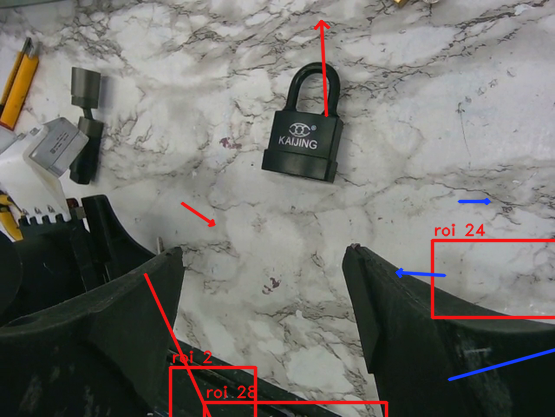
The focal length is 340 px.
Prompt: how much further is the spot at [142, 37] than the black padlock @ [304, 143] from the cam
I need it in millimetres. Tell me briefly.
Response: Estimated 107 mm.

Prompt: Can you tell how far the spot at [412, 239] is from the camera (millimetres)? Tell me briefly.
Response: 245 mm, roughly.

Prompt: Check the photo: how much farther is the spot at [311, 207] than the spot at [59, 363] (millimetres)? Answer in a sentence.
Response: I'd say 214 mm.

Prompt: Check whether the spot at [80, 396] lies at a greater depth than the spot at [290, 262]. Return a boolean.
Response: false

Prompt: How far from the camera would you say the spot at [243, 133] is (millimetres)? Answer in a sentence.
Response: That's 307 mm.

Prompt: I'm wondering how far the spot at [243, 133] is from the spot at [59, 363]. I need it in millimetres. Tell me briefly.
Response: ~261 mm

